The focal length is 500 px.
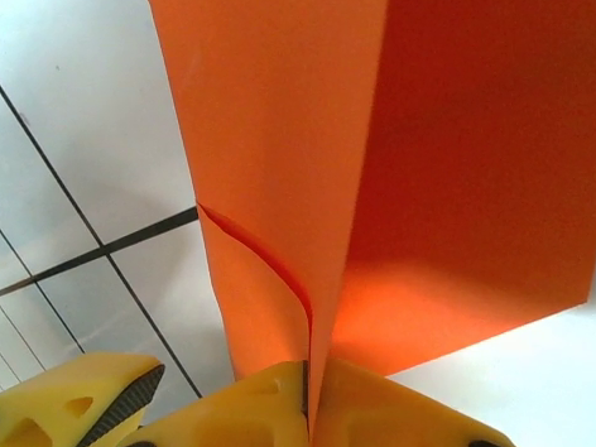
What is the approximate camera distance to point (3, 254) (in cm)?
27.7

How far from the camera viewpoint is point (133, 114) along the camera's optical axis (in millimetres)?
137

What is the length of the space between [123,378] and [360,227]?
69mm

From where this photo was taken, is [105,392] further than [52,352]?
No

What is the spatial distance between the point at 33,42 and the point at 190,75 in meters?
0.069

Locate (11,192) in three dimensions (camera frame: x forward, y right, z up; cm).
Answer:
(22.2, -12.8, 1.4)

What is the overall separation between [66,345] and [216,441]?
25.2 cm

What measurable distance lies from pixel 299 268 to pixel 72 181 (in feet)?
0.337

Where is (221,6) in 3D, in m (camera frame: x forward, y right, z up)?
(0.098, -0.015, 0.043)

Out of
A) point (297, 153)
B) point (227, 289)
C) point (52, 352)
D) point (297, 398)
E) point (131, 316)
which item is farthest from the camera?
point (52, 352)

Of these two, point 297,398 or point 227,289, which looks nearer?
point 297,398

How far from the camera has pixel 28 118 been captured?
0.577 feet

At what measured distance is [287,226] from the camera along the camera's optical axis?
0.391 ft

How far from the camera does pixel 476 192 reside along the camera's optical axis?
8.6 cm

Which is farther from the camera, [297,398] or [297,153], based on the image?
[297,153]

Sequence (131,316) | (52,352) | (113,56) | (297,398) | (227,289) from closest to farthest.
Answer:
1. (297,398)
2. (113,56)
3. (227,289)
4. (131,316)
5. (52,352)

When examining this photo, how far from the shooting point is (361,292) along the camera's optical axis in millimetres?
110

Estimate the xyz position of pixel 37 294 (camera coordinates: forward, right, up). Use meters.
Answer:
(0.274, -0.143, -0.039)

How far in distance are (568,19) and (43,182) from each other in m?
0.190

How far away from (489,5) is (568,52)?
13 mm

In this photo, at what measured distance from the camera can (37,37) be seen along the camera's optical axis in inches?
5.76

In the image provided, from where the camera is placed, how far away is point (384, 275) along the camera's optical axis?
0.105m

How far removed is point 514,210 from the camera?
8.4 centimetres
